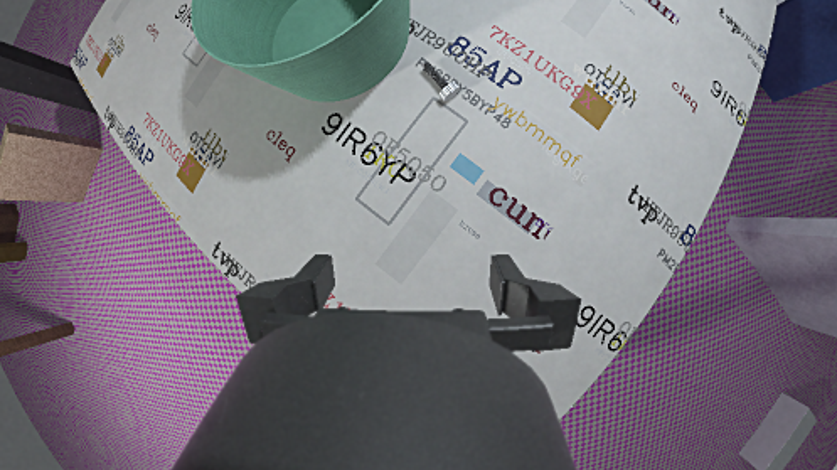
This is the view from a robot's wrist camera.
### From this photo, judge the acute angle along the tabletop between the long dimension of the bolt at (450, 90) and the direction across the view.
51°

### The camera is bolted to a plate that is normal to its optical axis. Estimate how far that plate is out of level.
7°

